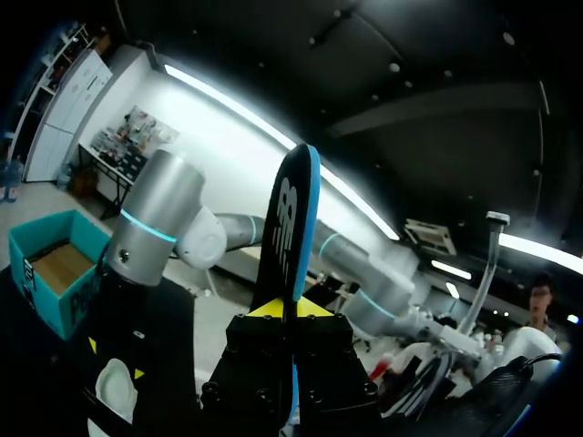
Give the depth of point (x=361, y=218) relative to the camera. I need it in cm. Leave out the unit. 413.7
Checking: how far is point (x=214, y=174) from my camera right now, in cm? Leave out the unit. 279.6
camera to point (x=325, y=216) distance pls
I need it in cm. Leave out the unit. 372.9
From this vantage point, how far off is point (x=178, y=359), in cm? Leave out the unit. 39.8
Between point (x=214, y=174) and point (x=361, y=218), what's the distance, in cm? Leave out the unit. 315.3
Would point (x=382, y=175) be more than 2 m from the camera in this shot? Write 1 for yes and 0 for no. 1
